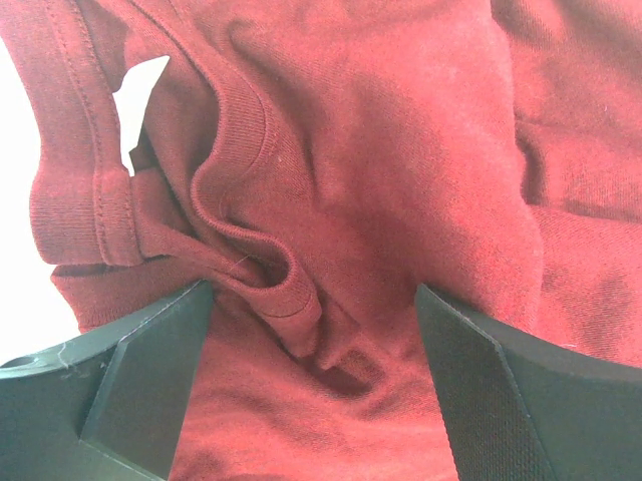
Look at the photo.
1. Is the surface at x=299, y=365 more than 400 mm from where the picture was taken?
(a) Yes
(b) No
(b) No
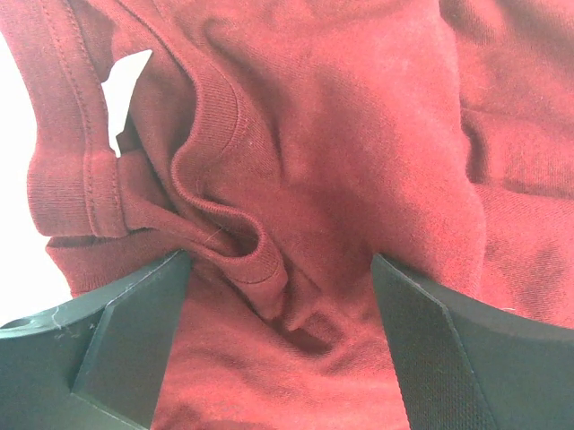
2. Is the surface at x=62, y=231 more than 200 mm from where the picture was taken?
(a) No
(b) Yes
(a) No
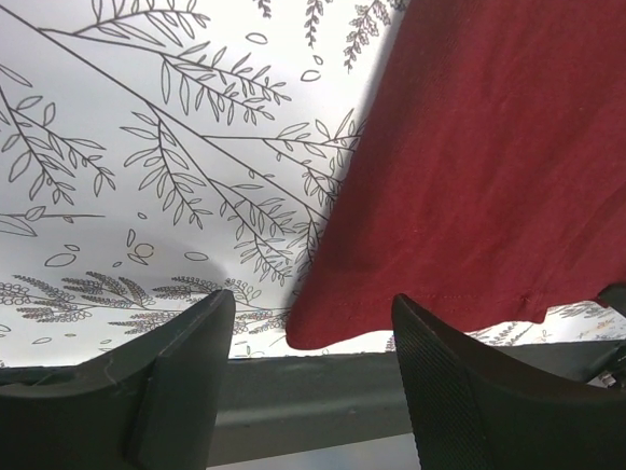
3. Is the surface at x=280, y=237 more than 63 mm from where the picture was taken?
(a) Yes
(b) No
(a) Yes
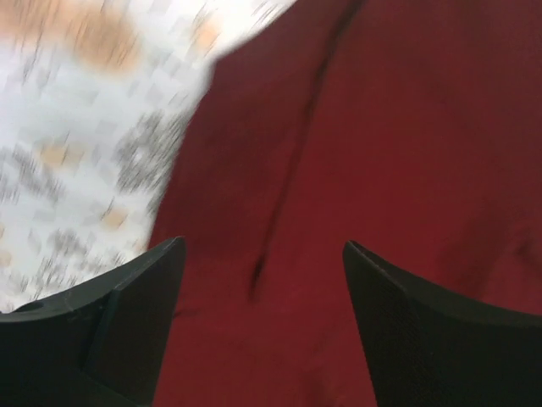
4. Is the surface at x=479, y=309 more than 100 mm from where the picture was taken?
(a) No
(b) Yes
(a) No
